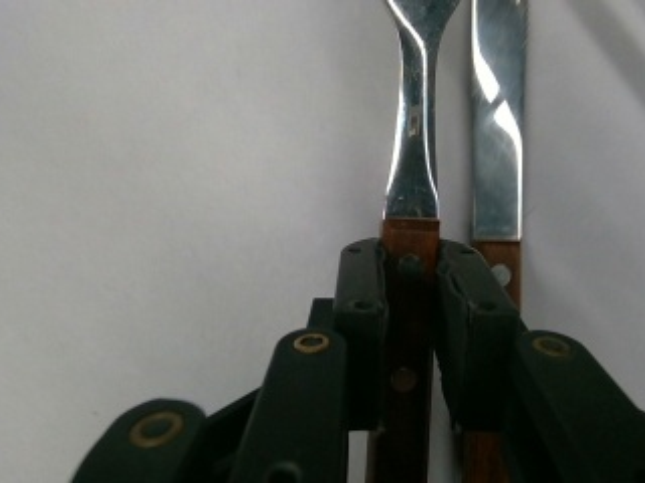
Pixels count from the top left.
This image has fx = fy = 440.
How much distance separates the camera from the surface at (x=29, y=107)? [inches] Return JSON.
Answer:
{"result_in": 5.3}
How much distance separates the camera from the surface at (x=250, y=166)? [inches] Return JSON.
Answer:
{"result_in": 5.1}
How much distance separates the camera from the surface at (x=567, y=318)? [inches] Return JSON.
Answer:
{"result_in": 4.7}
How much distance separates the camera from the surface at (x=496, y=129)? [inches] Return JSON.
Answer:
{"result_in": 4.6}
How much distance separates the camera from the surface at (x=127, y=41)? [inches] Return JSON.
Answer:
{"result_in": 5.2}
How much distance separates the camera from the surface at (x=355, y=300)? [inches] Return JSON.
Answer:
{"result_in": 2.9}
